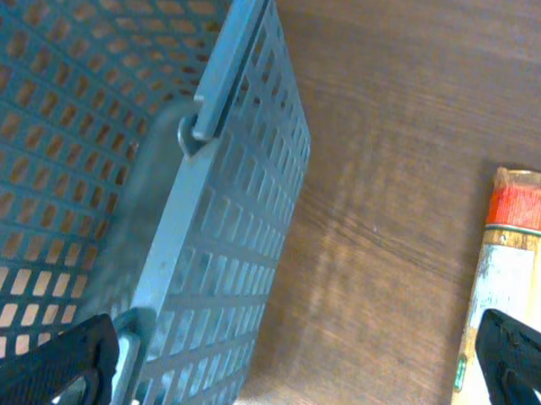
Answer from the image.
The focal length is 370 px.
Q: The spot at pixel 283,266 closer than 60cm to the lens? True or false?
A: true
Q: Distance from the spot at pixel 90,104 to the spot at pixel 298,276? Report lengths in centimetres. Digits only.
A: 30.1
Q: What distance is there between the spot at pixel 450,204 and the spot at pixel 362,191? Report lengths in centimetres. Digits only.
A: 9.8
Q: Determine whether the spot at pixel 90,104 is positioned at a distance of less than 30cm from the camera. True or false?
A: false
Q: Report the depth value at the spot at pixel 362,191. Report lengths in centimetres. Digits only.
A: 42.4
Q: How far back from the lens is the spot at pixel 450,204? Report lengths in centimetres. Digits only.
A: 38.6
